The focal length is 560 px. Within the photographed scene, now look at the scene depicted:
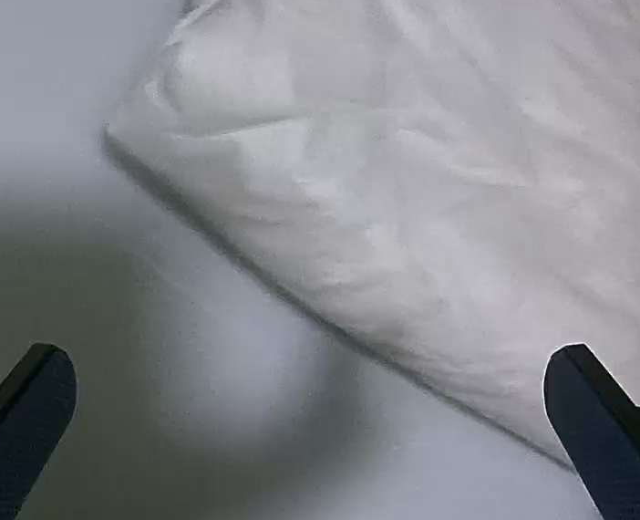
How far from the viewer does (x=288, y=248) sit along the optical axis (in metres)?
0.179

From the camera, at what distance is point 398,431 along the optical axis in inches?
7.78

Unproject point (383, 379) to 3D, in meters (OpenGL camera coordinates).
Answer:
(0.023, -0.044, -0.203)

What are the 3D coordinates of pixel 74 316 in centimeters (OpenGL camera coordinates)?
(-7.3, -1.8, -15.7)

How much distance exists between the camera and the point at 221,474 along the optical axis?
0.161 meters

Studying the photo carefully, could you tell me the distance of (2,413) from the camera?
0.079 metres

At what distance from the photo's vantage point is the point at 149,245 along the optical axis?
0.178 metres

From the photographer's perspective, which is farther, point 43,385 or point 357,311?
point 357,311

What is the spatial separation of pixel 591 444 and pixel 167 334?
0.126m

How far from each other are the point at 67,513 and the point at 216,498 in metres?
0.045

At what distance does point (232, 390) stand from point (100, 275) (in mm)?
54

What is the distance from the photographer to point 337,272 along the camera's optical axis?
0.187 meters

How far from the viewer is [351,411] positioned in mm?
192

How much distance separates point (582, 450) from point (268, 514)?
0.345 feet

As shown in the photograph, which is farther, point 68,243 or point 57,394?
point 68,243

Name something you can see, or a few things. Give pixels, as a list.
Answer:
- puffy white quilted garment [438, 119]

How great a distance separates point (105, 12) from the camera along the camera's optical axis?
0.658 feet

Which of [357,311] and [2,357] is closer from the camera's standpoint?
[2,357]
